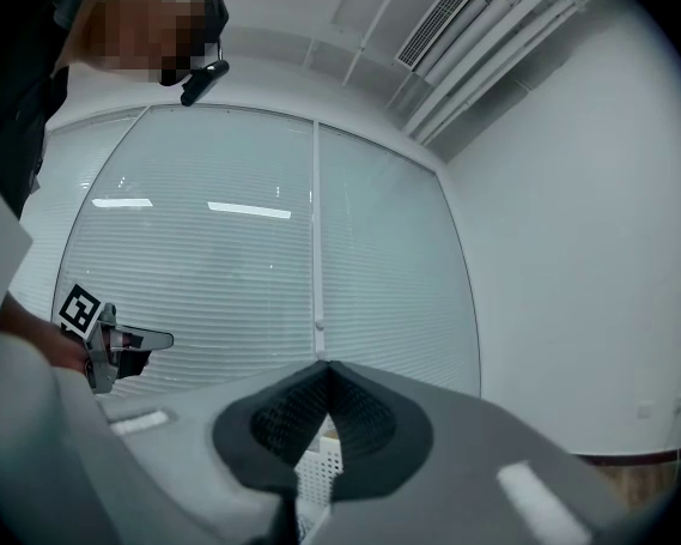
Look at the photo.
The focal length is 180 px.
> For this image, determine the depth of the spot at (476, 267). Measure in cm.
125.6 cm.
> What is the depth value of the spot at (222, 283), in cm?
54.4 cm.
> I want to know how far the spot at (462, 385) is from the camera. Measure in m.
0.885 m.
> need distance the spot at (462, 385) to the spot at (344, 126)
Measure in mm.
1874 mm.
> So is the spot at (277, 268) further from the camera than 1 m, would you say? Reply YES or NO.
NO.
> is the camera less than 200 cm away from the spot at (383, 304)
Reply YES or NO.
YES.
